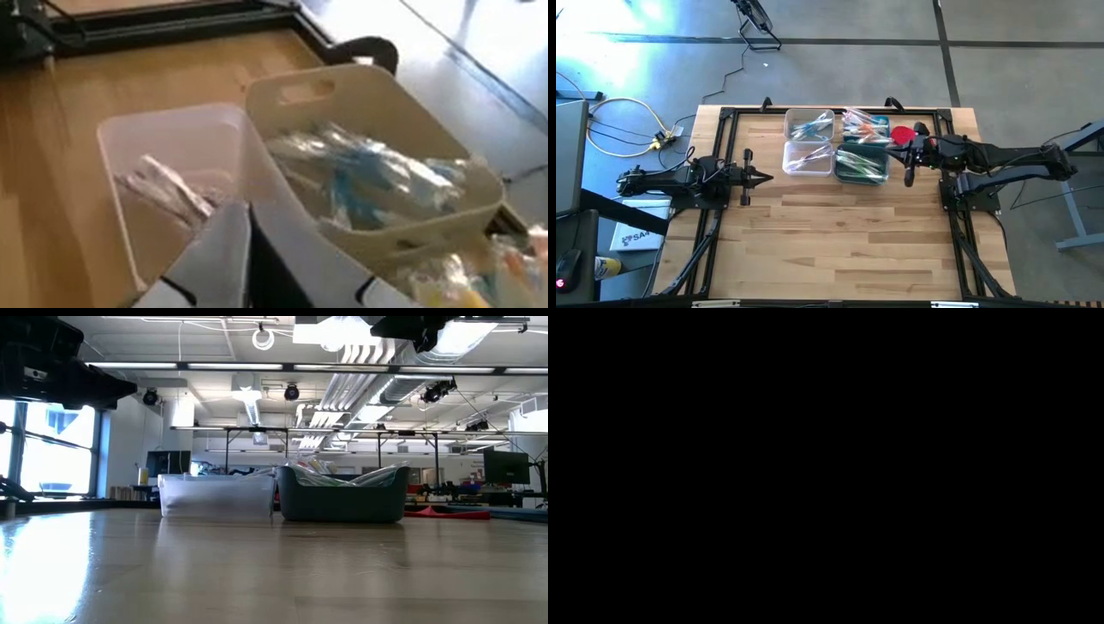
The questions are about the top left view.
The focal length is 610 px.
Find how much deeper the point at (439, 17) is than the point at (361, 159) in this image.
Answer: It's 90.8 inches farther away.
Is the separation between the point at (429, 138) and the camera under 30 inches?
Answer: yes
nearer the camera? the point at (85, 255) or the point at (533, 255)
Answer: The closer one is the point at (533, 255).
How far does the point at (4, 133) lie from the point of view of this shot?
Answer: About 22.2 inches.
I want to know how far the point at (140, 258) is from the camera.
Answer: Depth: 18.4 inches.
